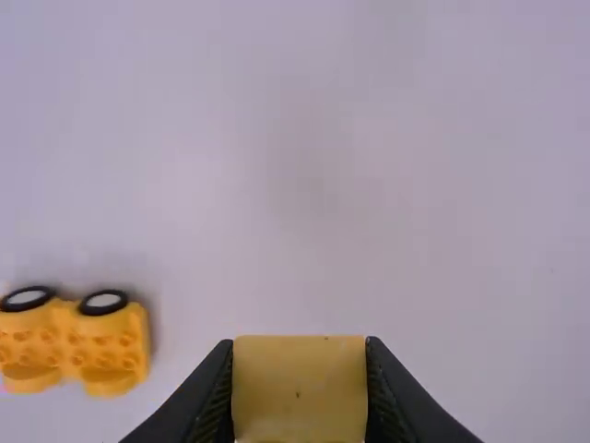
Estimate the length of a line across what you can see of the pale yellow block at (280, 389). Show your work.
Actual size ~ 3.1 cm
Edges: (232, 389), (366, 389)
Size in pixels = 366 - 232 = 134 px
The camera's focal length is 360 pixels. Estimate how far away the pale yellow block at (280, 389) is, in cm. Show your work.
Depth = focal length * actual size / size in pixels = 360 * 3.1 / 134 = 8.3 cm
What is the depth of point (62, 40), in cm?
18.9
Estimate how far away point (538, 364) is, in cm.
24.0
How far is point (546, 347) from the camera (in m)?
0.24
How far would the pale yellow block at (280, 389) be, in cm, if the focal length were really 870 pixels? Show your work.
Depth = focal length * actual size / size in pixels = 870 * 3.1 / 134 = 20.1 cm
